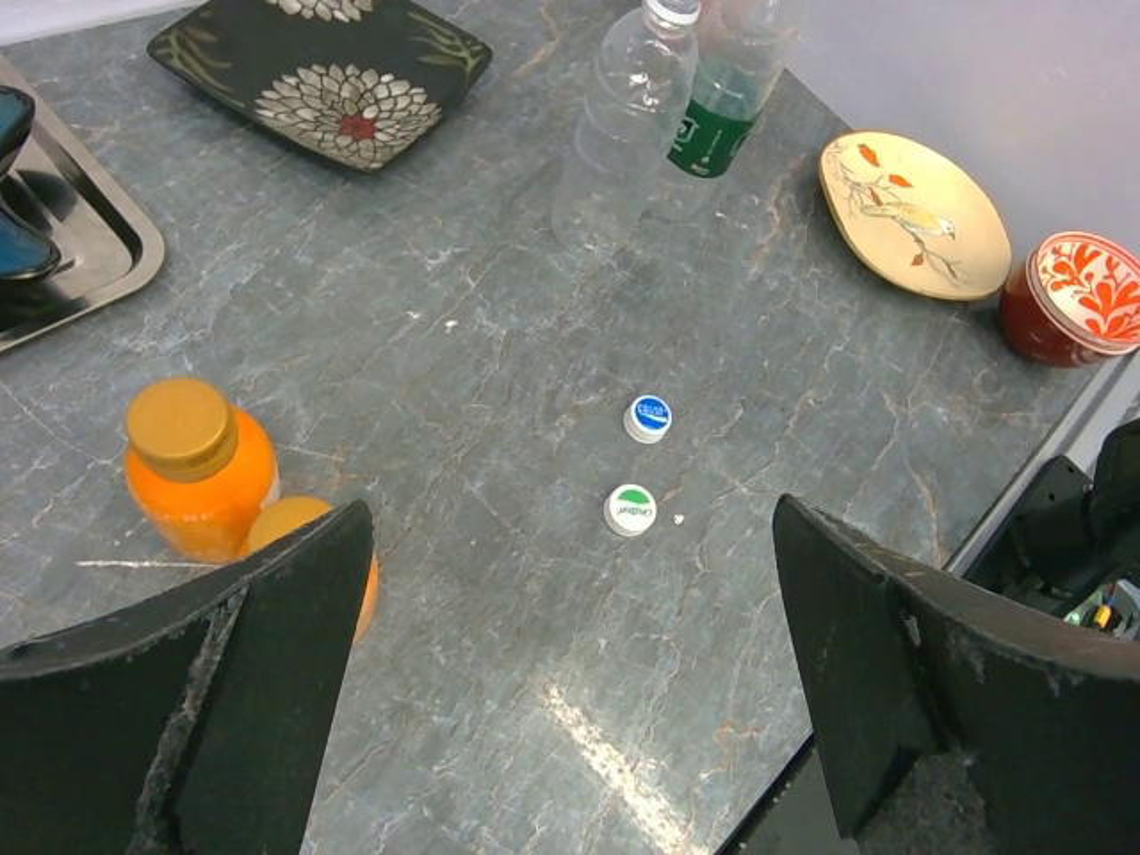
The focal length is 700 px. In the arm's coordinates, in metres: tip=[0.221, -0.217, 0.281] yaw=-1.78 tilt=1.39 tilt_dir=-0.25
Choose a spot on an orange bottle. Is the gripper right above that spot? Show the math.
Orange bottle: at (200, 455)
Where the gripper would land: (453, 699)
Offset right in the picture ≈ -0.122 m
Offset up in the picture ≈ 0.074 m
Picture right, in the arm's axes = (cos(yaw), sin(yaw)) = (cos(-1.78), sin(-1.78)) = (-0.208, -0.978)
Picture up, in the arm's axes = (-sin(yaw), cos(yaw)) = (0.978, -0.208)
Move = offset right · picture right + offset up · picture up = -0.122 · (-0.208, -0.978) + 0.074 · (0.978, -0.208) = (0.098, 0.104) m
Target = tip + move = (0.221, -0.217) + (0.098, 0.104) = (0.319, -0.113) m
Length of the move = √(0.098² + 0.104²) = 0.143 m
Lined up (within 0.02 m)? 0.143 ≥ 0.02, so no
